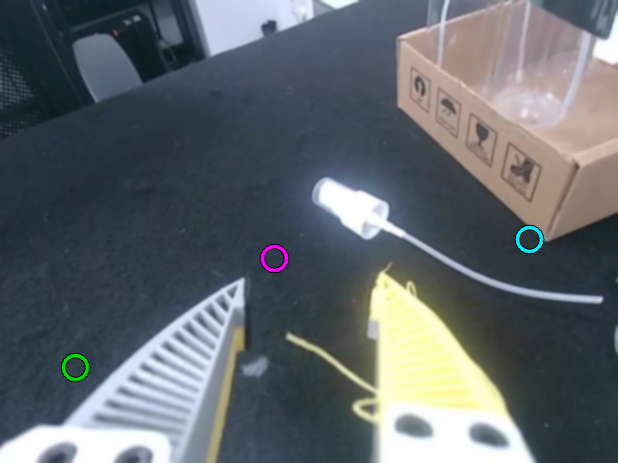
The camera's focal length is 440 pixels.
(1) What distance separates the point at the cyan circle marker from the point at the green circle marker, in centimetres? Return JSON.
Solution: {"value_cm": 27.2}
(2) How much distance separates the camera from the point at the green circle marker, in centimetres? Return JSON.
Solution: {"value_cm": 25.1}
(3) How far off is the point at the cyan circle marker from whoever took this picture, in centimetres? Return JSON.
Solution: {"value_cm": 25.9}
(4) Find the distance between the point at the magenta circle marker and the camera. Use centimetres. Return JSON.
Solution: {"value_cm": 28.1}
